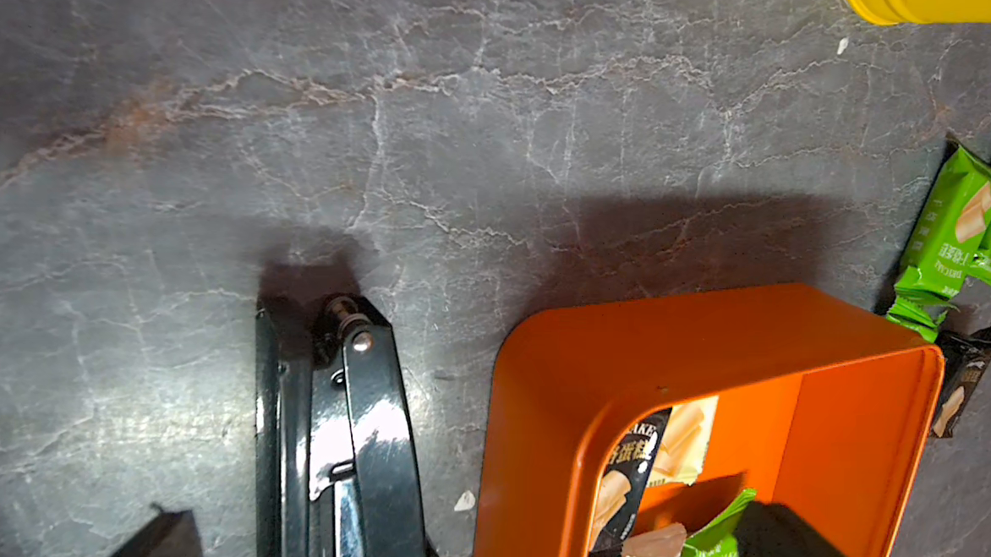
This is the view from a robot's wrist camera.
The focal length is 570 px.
Gust hitting the black stapler on its outward-facing side: would it move right or left in the photo?

right

Which side of the image is free of the black stapler, right or left?

right

